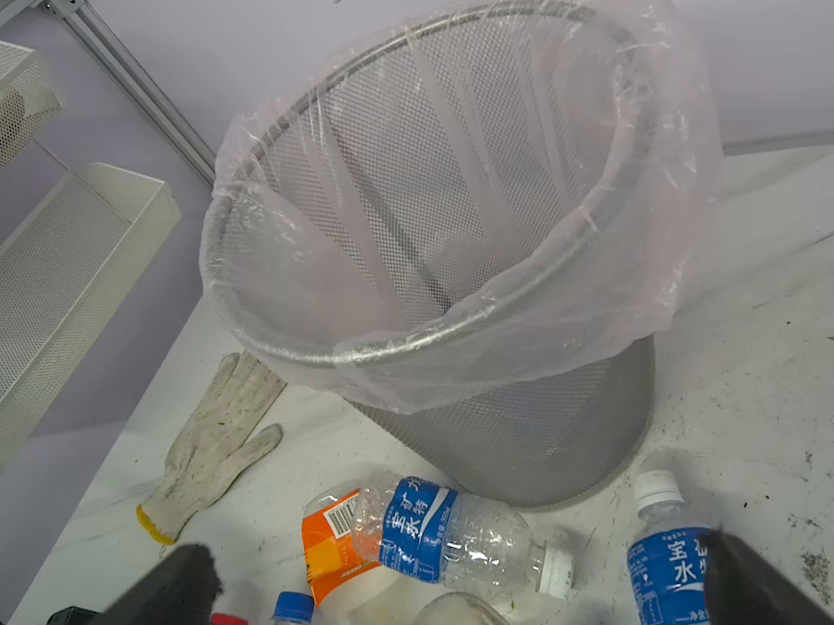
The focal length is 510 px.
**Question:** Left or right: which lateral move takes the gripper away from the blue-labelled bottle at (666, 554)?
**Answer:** left

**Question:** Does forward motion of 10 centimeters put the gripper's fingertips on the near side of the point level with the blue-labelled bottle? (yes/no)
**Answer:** yes

